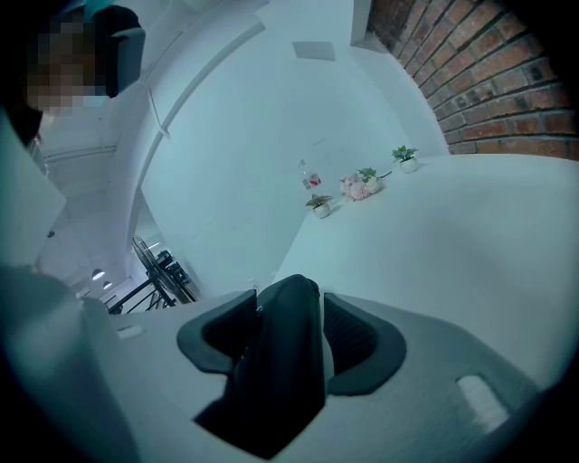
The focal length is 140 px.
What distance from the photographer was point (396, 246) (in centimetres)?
15.2

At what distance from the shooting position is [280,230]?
0.911 meters

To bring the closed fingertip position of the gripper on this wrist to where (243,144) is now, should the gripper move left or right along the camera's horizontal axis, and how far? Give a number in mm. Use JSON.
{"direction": "left", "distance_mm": 288}

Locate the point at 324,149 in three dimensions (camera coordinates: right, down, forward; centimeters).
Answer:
(18.9, -42.1, 67.9)

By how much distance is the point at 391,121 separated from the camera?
0.460m

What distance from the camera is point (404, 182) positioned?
1.041ft

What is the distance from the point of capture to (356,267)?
16.7 centimetres

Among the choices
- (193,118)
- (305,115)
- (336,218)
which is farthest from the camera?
(193,118)

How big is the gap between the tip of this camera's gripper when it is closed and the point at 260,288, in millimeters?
1197

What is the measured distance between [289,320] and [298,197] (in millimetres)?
760

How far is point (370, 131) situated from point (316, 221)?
59.4 centimetres

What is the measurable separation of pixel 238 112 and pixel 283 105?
0.313m

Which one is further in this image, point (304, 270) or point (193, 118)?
point (193, 118)

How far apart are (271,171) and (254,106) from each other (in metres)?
0.447

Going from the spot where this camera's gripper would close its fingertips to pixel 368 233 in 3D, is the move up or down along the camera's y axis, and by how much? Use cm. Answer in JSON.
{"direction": "up", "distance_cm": 4.0}

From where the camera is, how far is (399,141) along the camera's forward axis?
0.493 m

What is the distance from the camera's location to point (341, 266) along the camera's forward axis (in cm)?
18.7

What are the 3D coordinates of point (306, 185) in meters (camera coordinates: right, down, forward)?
(0.064, -0.159, 0.518)

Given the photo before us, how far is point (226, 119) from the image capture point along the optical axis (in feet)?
2.461

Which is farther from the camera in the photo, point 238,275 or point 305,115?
point 238,275

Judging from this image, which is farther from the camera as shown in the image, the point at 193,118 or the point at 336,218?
the point at 193,118

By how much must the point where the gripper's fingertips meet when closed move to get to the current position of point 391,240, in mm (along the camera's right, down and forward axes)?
(151, -33, 61)

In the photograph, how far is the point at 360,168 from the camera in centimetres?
65.8

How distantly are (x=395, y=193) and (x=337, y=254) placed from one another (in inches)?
9.62

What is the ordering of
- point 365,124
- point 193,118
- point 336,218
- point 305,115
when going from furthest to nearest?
point 193,118, point 305,115, point 365,124, point 336,218

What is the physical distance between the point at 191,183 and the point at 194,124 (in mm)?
492

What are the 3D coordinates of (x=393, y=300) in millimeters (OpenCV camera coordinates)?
(93, 66, 96)
